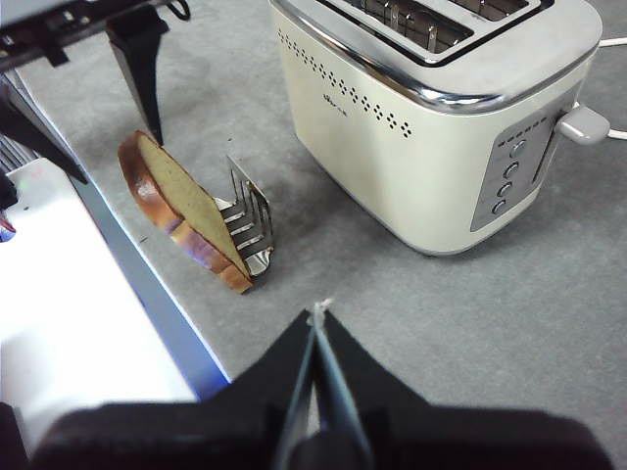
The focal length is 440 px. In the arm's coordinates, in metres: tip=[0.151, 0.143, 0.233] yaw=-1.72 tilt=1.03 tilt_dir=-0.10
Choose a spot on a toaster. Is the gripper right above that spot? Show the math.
Toaster: at (431, 117)
Going straight down, the gripper lands at: (343, 464)
Gap right in the picture ≈ 0.063 m
Gap up in the picture ≈ 0.161 m
Picture right, in the arm's axes = (cos(yaw), sin(yaw)) = (cos(-1.72), sin(-1.72)) = (-0.149, -0.989)
Picture up, in the arm's axes = (-sin(yaw), cos(yaw)) = (0.989, -0.149)
Move = gap right · picture right + gap up · picture up = 0.063 · (-0.149, -0.989) + 0.161 · (0.989, -0.149) = (0.150, -0.086) m
Goal = tip + move = (0.151, 0.143) + (0.150, -0.086) = (0.301, 0.057) m
Length of the move = √(0.150² + (-0.086)²) = 0.173 m
Lined up (within 0.02 m)? 0.173 ≥ 0.02, so no
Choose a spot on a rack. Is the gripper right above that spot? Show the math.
Rack: at (250, 220)
Going straight down, the gripper lands at: (343, 464)
Gap right in the picture ≈ -0.088 m
Gap up in the picture ≈ 0.219 m
Picture right, in the arm's axes = (cos(yaw), sin(yaw)) = (cos(-1.72), sin(-1.72)) = (-0.149, -0.989)
Picture up, in the arm's axes = (-sin(yaw), cos(yaw)) = (0.989, -0.149)
Move = gap right · picture right + gap up · picture up = -0.088 · (-0.149, -0.989) + 0.219 · (0.989, -0.149) = (0.230, 0.054) m
Goal = tip + move = (0.151, 0.143) + (0.230, 0.054) = (0.381, 0.197) m
Length of the move = √(0.230² + 0.054²) = 0.236 m
Lined up (within 0.02 m)? 0.236 ≥ 0.02, so no
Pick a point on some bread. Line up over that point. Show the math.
Bread: at (181, 210)
Going straight down, the gripper lands at: (343, 464)
Gap right in the picture ≈ -0.107 m
Gap up in the picture ≈ 0.143 m
Picture right, in the arm's axes = (cos(yaw), sin(yaw)) = (cos(-1.72), sin(-1.72)) = (-0.149, -0.989)
Picture up, in the arm's axes = (-sin(yaw), cos(yaw)) = (0.989, -0.149)
Move = gap right · picture right + gap up · picture up = -0.107 · (-0.149, -0.989) + 0.143 · (0.989, -0.149) = (0.157, 0.085) m
Goal = tip + move = (0.151, 0.143) + (0.157, 0.085) = (0.308, 0.228) m
Length of the move = √(0.157² + 0.085²) = 0.179 m
Lined up before moving (within 0.02 m)? 0.179 ≥ 0.02, so no
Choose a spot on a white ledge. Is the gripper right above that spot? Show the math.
White ledge: at (69, 295)
Going straight down, the gripper lands at: (343, 464)
Gap right in the picture ≈ -0.255 m
Gap up in the picture ≈ 0.147 m
Picture right, in the arm's axes = (cos(yaw), sin(yaw)) = (cos(-1.72), sin(-1.72)) = (-0.149, -0.989)
Picture up, in the arm's axes = (-sin(yaw), cos(yaw)) = (0.989, -0.149)
Move = gap right · picture right + gap up · picture up = -0.255 · (-0.149, -0.989) + 0.147 · (0.989, -0.149) = (0.183, 0.230) m
Goal = tip + move = (0.151, 0.143) + (0.183, 0.230) = (0.334, 0.373) m
Length of the move = √(0.183² + 0.230²) = 0.294 m
Lined up (within 0.02 m)? 0.294 ≥ 0.02, so no
